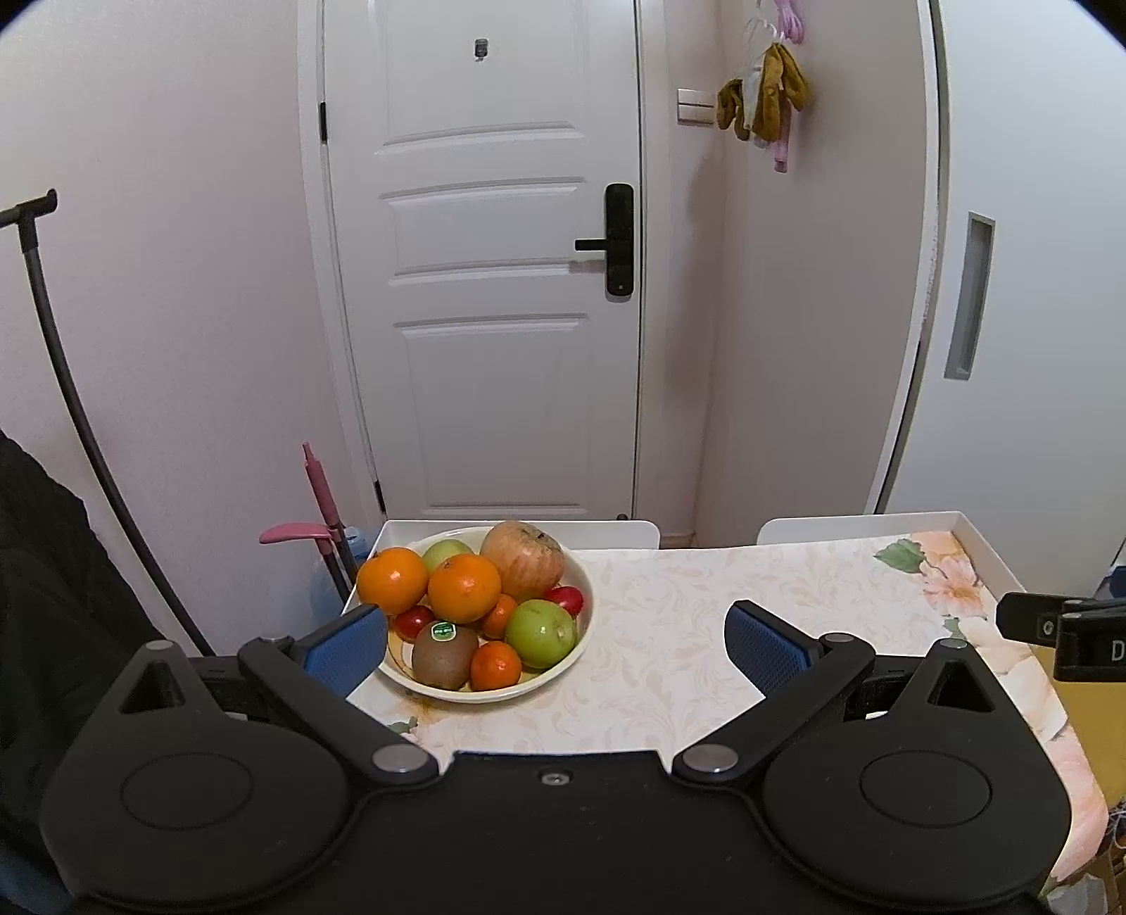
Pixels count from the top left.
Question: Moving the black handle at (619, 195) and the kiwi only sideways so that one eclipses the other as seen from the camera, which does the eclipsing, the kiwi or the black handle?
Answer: the kiwi

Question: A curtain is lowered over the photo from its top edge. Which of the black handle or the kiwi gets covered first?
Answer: the black handle

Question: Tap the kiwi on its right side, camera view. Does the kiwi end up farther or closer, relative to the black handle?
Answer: farther

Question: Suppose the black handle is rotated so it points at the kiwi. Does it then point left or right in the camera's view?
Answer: left

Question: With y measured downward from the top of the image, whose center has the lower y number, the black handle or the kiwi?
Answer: the black handle

